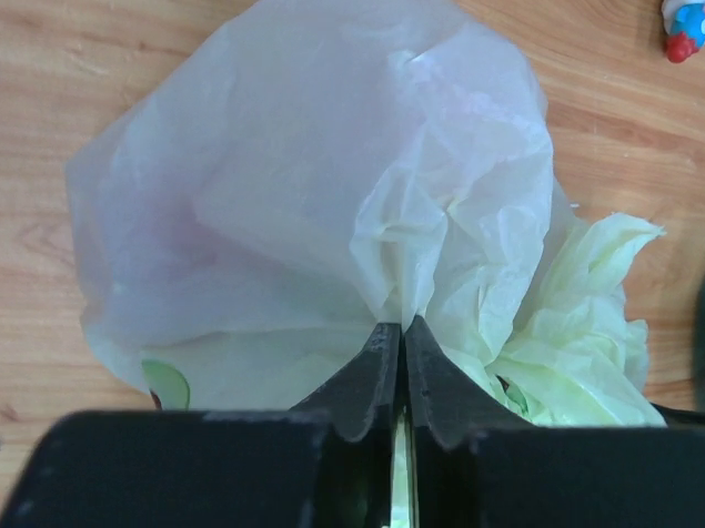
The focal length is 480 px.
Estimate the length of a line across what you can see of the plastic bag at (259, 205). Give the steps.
True size ≈ 18.9 cm
Opposite edges: (74, 244), (551, 144)
Size in the image = √((551 − 74)² + (244 − 144)²) = 487 px
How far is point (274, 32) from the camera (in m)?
0.16
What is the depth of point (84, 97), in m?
0.19
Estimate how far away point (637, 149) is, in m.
0.33
